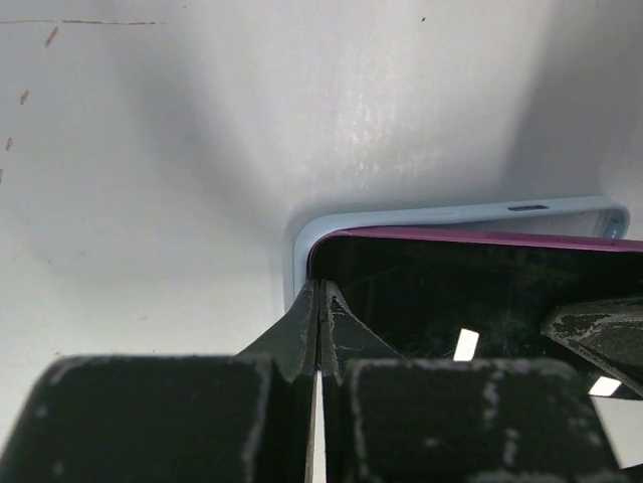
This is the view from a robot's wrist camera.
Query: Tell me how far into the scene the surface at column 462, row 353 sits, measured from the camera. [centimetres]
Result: 17.8
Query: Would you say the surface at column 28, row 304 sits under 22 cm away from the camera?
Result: Yep.
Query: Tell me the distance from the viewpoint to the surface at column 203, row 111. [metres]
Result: 0.125
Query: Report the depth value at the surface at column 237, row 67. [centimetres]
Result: 12.2
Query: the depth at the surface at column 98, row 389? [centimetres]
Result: 3.1
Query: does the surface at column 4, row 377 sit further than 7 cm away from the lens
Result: Yep.
